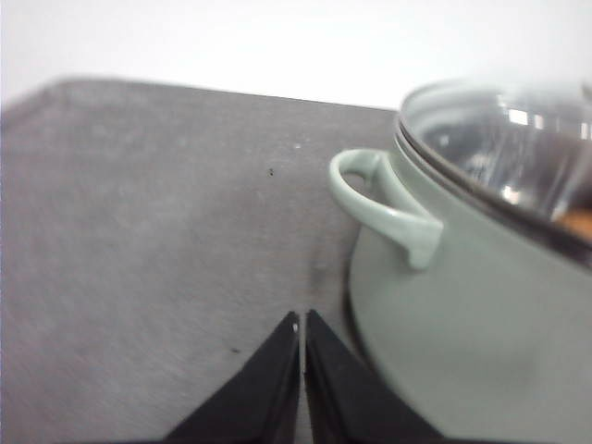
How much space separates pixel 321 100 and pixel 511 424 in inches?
24.49

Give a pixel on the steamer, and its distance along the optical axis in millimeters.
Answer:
[472, 315], 174 millimeters

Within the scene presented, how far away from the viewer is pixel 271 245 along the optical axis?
35.8 centimetres

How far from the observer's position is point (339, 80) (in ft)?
2.309

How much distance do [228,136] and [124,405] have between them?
38.4cm

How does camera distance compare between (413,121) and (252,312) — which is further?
(252,312)

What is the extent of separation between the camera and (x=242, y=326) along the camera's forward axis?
0.916 ft

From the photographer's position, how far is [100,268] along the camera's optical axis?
308 mm

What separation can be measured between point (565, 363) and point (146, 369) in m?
0.210

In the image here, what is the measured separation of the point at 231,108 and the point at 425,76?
327 mm

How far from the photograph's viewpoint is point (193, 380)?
0.793 feet

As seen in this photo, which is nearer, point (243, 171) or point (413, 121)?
point (413, 121)

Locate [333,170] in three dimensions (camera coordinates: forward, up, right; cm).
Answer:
(20.0, 2.4, 1.2)

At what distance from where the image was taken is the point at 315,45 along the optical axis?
67.4cm

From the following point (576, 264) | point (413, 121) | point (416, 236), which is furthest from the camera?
point (413, 121)

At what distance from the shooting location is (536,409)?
0.541ft

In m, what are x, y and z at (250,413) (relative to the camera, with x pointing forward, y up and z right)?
(0.075, -0.034, -0.010)

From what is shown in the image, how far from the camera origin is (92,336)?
0.258 meters

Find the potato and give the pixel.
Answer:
(579, 222)
